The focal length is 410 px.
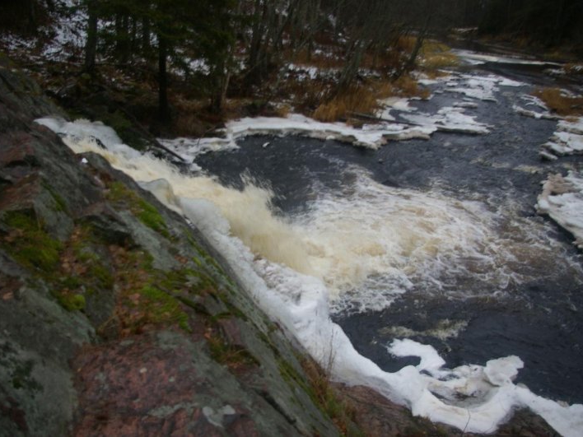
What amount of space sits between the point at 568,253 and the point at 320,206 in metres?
5.24

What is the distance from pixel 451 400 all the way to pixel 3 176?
5391mm

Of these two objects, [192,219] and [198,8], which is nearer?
[192,219]

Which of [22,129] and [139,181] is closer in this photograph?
[22,129]

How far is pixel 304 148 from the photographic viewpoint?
1299 centimetres

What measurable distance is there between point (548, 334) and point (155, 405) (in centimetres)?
661

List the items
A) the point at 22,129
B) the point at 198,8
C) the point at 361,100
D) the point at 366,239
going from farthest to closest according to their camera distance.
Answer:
the point at 361,100, the point at 198,8, the point at 366,239, the point at 22,129

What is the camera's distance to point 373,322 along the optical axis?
6.37 m

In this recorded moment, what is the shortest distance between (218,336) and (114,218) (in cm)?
149

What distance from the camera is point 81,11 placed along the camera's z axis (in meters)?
18.9

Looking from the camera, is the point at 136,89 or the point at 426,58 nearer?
the point at 136,89

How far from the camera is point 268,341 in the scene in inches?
140

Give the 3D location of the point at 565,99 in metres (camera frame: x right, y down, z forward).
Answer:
(13.54, -5.87, 20.60)

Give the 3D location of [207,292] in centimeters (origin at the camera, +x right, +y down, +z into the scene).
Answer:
(-68, 60, 329)

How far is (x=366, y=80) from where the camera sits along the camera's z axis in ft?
66.6

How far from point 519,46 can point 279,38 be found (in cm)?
3621

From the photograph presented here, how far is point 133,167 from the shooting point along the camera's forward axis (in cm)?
777

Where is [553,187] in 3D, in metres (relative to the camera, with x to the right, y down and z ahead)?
(7.18, -0.86, 11.40)

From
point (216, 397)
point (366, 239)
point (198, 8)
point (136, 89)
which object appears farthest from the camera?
point (136, 89)

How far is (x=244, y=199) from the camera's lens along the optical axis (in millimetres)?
8787

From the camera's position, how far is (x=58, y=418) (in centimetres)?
189

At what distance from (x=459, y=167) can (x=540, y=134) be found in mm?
5833

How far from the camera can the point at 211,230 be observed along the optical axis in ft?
21.8
